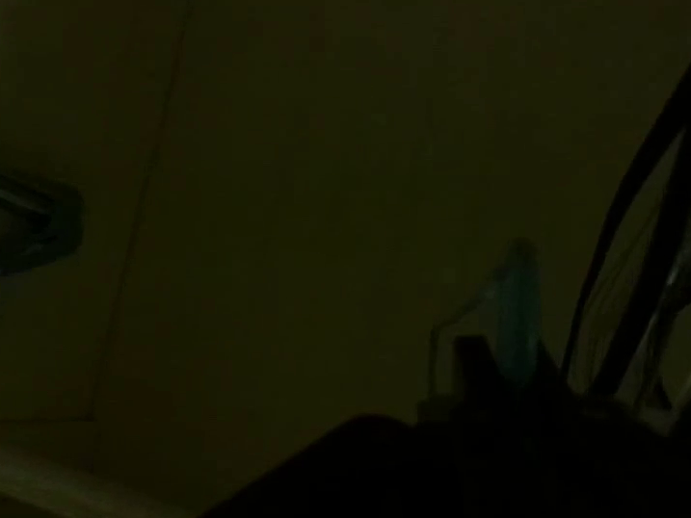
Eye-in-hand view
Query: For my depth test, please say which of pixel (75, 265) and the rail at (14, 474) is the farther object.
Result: Pixel (75, 265) is more distant.
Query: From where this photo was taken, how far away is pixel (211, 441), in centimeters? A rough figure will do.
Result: Close to 83 centimeters.
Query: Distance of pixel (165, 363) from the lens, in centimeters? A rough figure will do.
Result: Looks like 87 centimeters.
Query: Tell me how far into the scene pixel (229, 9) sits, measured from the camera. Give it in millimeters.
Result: About 904 millimeters.
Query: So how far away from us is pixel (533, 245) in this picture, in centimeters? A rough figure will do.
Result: Looks like 73 centimeters.
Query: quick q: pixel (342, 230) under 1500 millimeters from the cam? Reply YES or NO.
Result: YES
